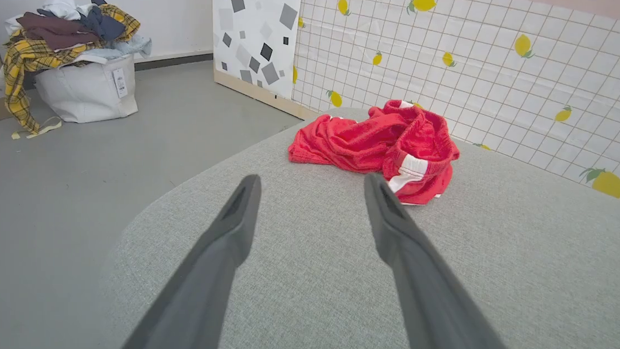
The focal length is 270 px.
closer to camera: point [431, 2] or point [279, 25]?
Point [431, 2]
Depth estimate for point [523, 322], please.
Around 217 millimetres
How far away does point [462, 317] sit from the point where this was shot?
Around 70 millimetres
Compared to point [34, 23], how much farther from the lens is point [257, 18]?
Around 407 millimetres
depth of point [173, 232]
Around 254 millimetres
